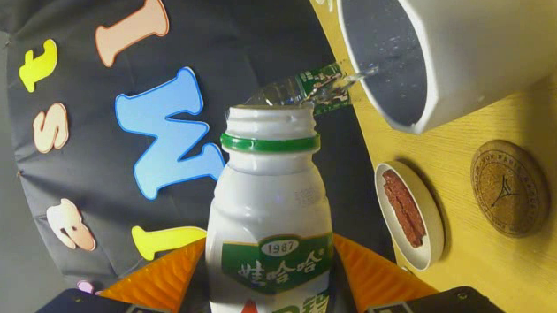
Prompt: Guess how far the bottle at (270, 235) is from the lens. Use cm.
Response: Approximately 9.9cm.

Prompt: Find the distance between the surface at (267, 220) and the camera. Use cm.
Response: I'd say 10.0cm.

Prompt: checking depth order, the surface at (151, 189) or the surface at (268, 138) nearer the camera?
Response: The surface at (268, 138) is nearer.

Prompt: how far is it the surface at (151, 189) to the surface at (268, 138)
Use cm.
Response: It comes to 81.5cm.

